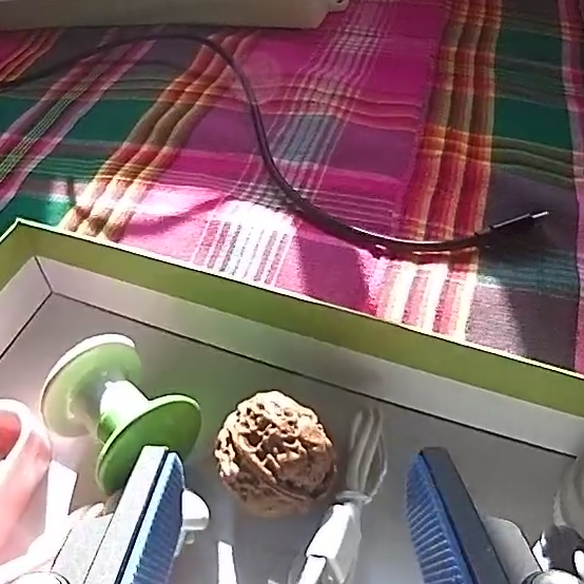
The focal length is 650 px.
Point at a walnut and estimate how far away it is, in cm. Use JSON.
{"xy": [272, 443], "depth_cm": 15.0}
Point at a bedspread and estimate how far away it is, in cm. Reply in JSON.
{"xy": [448, 105], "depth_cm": 28.5}
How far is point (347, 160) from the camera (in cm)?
26.0
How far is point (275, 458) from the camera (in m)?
0.149
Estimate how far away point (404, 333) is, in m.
0.160
